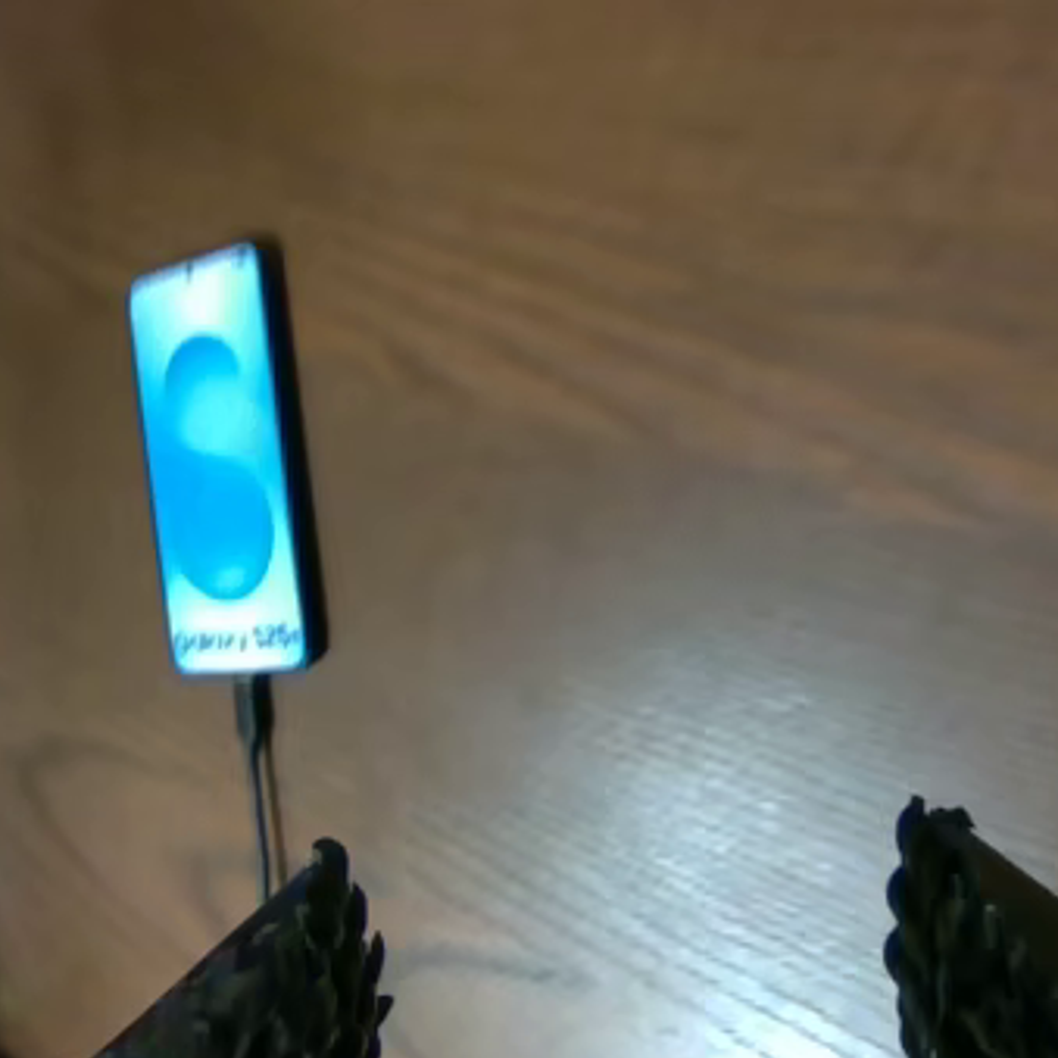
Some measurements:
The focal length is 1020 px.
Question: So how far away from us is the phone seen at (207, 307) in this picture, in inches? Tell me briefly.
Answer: The distance between the lens and the phone seen at (207, 307) is 14.9 in.

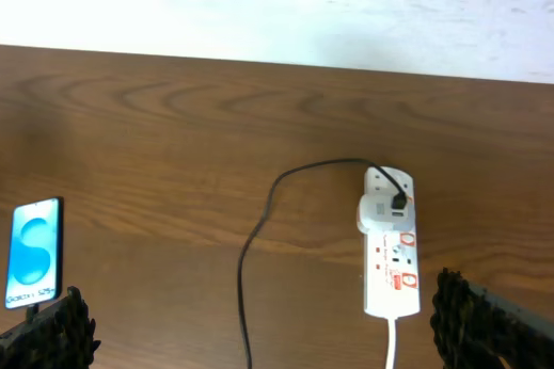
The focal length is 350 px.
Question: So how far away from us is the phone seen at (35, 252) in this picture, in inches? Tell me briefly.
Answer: The distance between the lens and the phone seen at (35, 252) is 19.9 in.

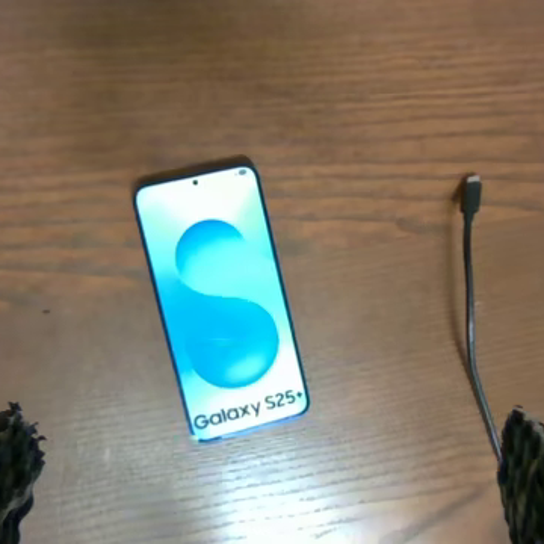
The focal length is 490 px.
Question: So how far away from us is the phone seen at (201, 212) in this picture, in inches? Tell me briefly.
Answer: The distance between the lens and the phone seen at (201, 212) is 11.4 in.

